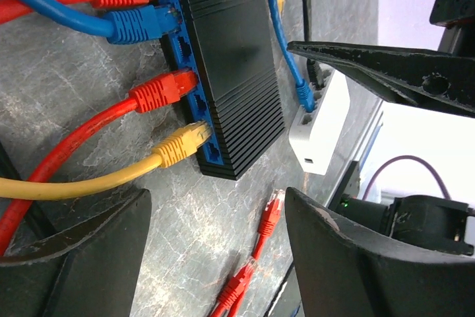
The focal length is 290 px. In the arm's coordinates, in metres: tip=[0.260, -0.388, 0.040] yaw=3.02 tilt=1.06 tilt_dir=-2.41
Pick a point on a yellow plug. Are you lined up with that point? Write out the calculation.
Yellow plug: pixel (177, 148)
Going straight down, the gripper lands at: (176, 185)
Gap right in the image ≈ -0.018 m
Gap up in the image ≈ 0.025 m
Image right, in the arm's axes = (cos(yaw), sin(yaw)) = (cos(3.02), sin(3.02)) = (-0.993, 0.121)
Image up, in the arm's axes = (-sin(yaw), cos(yaw)) = (-0.121, -0.993)
Move = gap right * image right + gap up * image up = -0.018 * (-0.993, 0.121) + 0.025 * (-0.121, -0.993) = (0.015, -0.027) m
New position = tip + move = (0.260, -0.388) + (0.015, -0.027) = (0.275, -0.415) m
Length of the move = sqrt(0.015^2 + (-0.027)^2) = 0.031 m
Lined up (within 0.02 m)? 0.031 >= 0.02, so no
